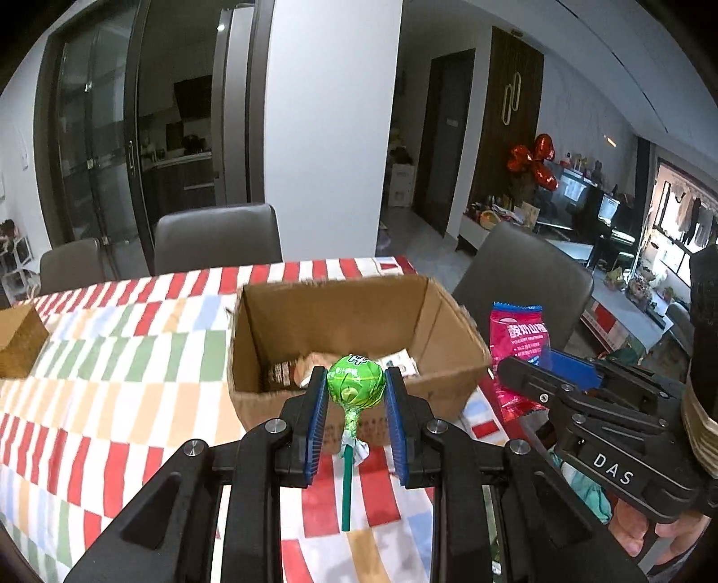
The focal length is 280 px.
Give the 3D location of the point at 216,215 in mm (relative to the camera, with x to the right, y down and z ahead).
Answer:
(-380, -243, 656)

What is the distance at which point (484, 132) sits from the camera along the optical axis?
1.853 meters

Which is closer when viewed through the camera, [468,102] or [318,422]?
[318,422]

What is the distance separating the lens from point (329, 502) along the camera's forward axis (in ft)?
0.798

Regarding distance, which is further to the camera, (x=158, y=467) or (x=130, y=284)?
(x=130, y=284)

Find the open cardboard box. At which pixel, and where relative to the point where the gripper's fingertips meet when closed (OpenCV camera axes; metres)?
(359, 341), offset (0.006, 0.016, 0.249)

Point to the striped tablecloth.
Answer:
(112, 359)

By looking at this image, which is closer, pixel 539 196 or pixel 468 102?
pixel 468 102

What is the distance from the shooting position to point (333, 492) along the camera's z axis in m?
0.254

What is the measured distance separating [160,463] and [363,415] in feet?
0.888

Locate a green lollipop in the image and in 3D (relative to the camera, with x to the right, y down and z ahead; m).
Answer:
(356,379), at (0.000, 0.029, 0.104)

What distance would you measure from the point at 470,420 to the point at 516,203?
2628 millimetres

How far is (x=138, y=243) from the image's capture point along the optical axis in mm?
1282

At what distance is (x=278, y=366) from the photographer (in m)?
0.355

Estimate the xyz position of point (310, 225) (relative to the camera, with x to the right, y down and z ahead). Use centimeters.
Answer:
(-23.4, -41.0, 137.7)

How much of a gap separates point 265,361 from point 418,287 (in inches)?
8.98

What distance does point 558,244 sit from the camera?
7.193ft

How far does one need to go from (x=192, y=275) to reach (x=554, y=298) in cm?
90.2

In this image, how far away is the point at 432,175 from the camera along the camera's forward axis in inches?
115.59

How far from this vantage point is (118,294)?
0.487 meters
